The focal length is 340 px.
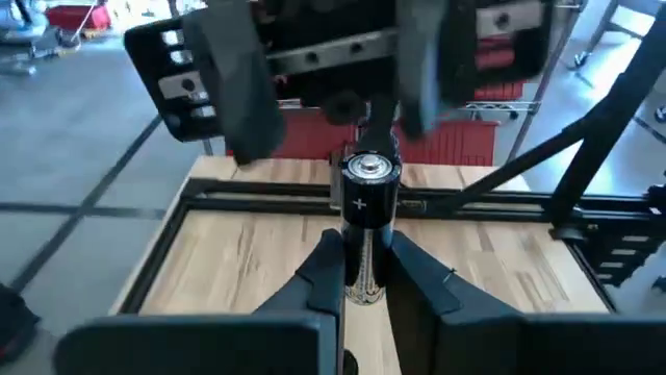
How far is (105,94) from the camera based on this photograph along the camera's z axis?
245.7cm

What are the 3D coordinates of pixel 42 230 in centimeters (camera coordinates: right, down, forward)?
(-130.4, 17.8, 148.0)

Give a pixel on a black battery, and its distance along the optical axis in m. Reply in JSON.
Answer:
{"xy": [363, 208], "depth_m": 0.087}

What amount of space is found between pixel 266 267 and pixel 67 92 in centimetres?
278.8

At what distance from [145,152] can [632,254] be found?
215.8 cm

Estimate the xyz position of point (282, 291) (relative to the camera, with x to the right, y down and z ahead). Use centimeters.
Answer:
(-1.0, 2.0, 6.6)

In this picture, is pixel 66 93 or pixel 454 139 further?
pixel 66 93

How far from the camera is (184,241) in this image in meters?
0.597

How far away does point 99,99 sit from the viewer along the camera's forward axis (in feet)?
7.867

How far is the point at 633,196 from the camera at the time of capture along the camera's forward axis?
70.9cm

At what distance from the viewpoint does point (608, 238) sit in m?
0.682

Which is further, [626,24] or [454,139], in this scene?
[626,24]

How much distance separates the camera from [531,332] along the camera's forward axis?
3.7 cm

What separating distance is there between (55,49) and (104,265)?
2613 millimetres

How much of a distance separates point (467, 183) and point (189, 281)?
588 mm

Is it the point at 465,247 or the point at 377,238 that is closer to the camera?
the point at 377,238

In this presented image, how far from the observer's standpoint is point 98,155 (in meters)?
1.903

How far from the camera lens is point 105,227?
1.512 meters
